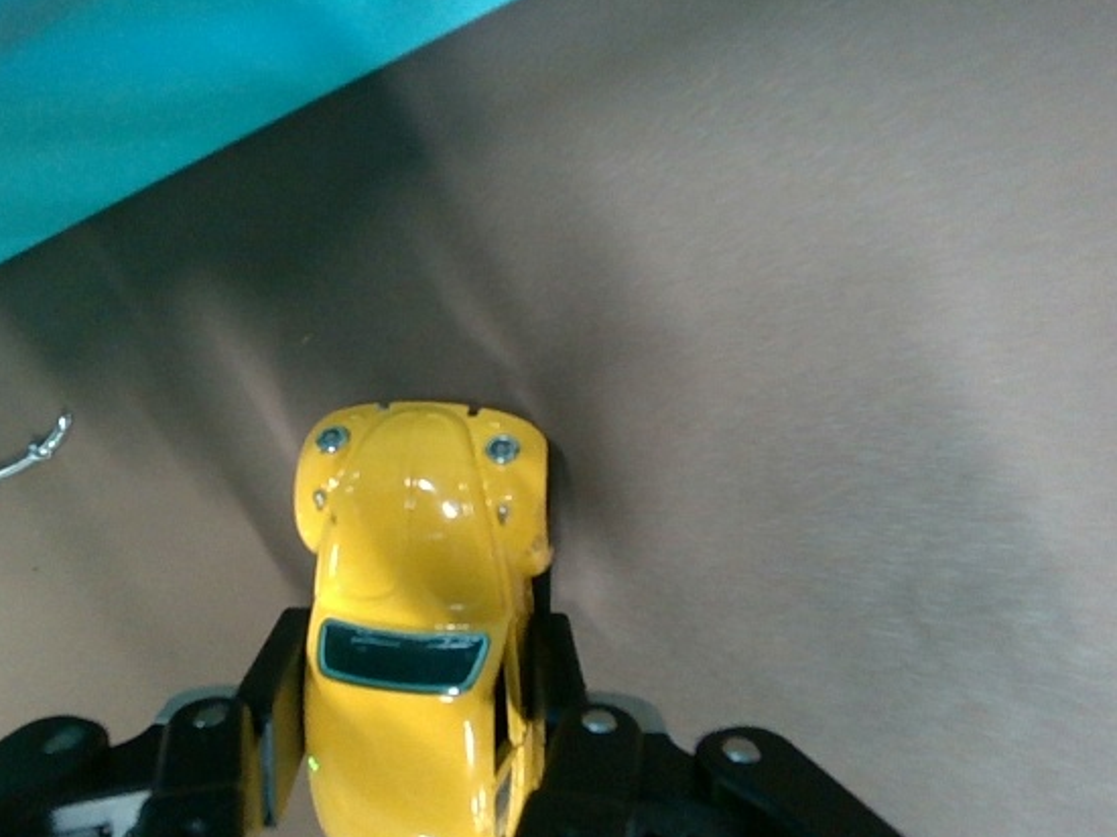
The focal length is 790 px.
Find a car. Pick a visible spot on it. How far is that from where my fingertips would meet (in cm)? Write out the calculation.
Where the fingertips would meet: pixel (424, 684), depth ≈ 16.4 cm
Car: pixel (419, 494), depth ≈ 14.0 cm
Ahead = object depth - fingertip depth = 14.0 - 16.4 = -2.4 cm
Right of the fingertips ≈ 0.1 cm
Down from the fingertips ≈ -4.3 cm
Total distance = sqrt(ahead^2 + right^2 + down^2) = sqrt((-2.4)^2 + 0.1^2 + (-4.3)^2) = 4.9 cm
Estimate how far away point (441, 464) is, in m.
0.142
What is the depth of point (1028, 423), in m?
0.138
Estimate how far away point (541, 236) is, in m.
0.147
